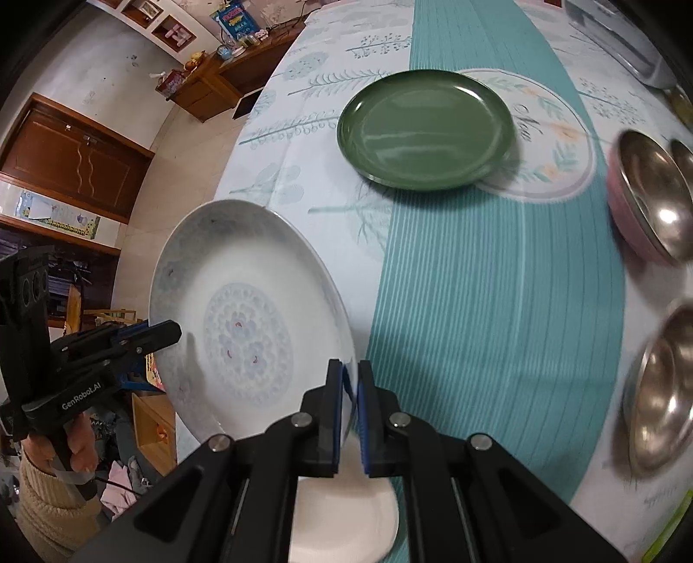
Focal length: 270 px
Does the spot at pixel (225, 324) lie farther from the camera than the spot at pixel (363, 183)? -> nope
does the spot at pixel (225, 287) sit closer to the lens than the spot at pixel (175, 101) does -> yep
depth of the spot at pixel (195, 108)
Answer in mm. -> 1550 mm
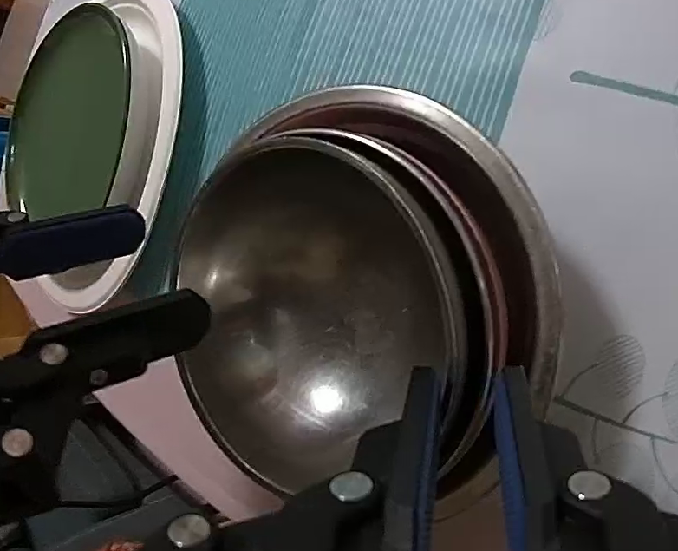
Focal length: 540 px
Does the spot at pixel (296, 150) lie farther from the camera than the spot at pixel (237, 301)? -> nope
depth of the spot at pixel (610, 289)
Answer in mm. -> 168 mm
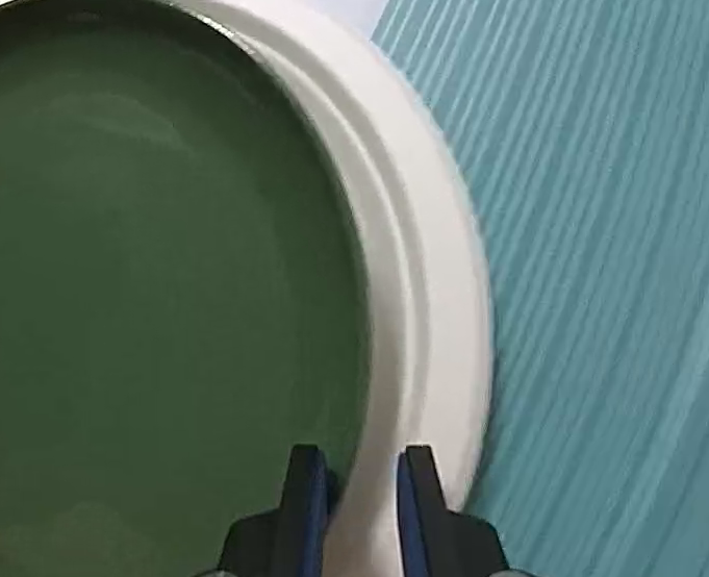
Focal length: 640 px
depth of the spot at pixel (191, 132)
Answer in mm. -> 146 mm
